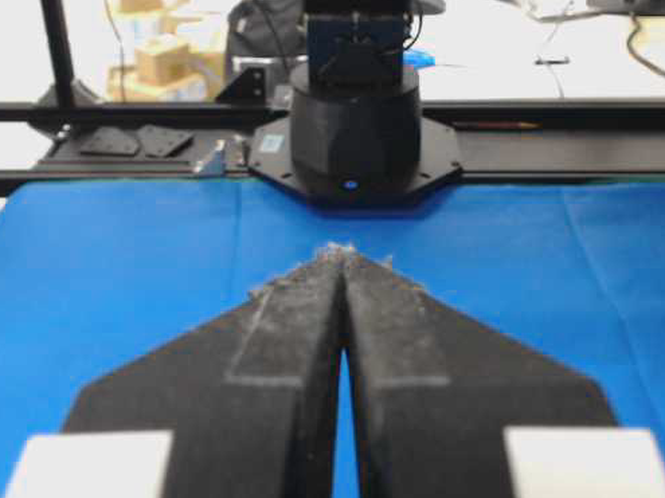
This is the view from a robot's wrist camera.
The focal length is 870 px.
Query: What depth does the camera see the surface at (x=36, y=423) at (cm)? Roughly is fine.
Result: It's roughly 53 centimeters from the lens.
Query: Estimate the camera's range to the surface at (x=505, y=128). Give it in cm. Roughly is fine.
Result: 93 centimeters from the camera.
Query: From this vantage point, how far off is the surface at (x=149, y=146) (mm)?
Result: I'd say 867 millimeters.
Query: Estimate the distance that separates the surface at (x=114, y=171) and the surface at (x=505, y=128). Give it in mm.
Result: They're about 406 millimeters apart.
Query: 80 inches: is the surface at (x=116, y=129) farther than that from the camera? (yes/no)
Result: No
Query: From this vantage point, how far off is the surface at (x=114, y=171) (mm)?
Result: 830 millimeters from the camera.
